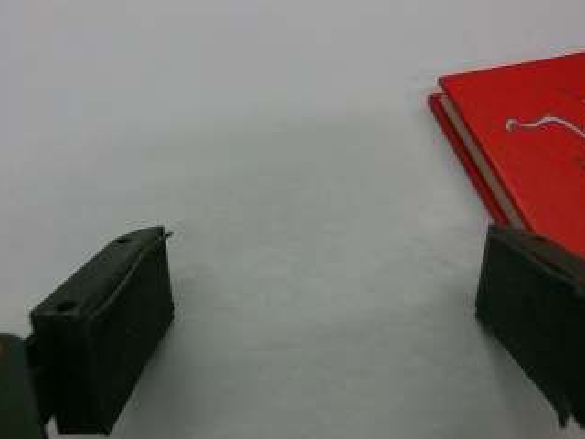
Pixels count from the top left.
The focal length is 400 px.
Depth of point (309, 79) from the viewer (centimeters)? Roughly 14.2 cm.
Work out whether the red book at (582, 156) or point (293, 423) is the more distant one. The red book at (582, 156).
